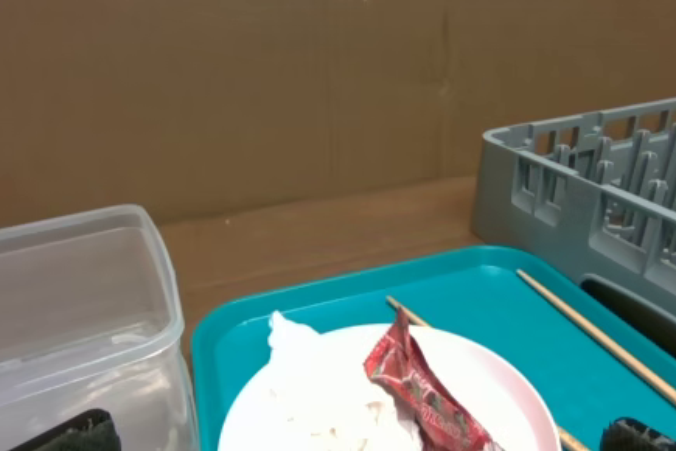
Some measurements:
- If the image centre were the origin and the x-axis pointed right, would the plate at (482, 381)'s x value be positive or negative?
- positive
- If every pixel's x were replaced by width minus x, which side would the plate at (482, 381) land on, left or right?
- left
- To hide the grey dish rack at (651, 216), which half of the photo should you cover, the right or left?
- right
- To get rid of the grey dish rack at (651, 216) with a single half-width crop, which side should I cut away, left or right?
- right
